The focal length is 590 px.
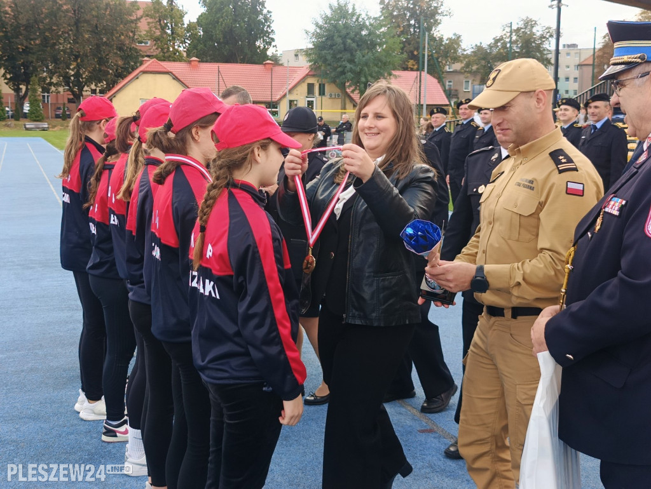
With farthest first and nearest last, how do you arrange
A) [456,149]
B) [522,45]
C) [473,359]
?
1. [522,45]
2. [456,149]
3. [473,359]

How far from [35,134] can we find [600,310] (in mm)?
52283

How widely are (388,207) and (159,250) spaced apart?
1.07m

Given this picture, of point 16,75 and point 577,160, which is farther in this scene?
point 16,75

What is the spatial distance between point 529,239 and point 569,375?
2.37ft

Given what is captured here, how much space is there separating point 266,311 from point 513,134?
1.40 m

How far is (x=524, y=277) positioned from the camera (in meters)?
2.47

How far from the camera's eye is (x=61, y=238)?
4234 mm

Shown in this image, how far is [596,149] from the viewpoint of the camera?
33.7ft

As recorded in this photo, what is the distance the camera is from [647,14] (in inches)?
1380

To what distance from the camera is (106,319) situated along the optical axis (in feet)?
12.5

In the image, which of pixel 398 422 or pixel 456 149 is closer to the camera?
pixel 398 422

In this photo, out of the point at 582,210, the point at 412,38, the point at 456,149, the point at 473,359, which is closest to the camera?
the point at 582,210

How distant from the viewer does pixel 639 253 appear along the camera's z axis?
174cm

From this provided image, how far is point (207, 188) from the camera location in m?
2.43

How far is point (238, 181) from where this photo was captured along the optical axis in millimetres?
2424

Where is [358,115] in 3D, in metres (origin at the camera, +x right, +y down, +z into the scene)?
(0.17, -0.68, 3.14)

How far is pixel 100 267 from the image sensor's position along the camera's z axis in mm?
3744

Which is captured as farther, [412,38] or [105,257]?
[412,38]

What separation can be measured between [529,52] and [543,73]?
65.7 meters

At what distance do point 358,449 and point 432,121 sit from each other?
34.3 feet

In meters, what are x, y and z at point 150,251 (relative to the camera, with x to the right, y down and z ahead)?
(-0.84, 0.04, 2.84)

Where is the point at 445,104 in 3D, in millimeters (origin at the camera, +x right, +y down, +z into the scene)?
(12134, -14194, 60062)
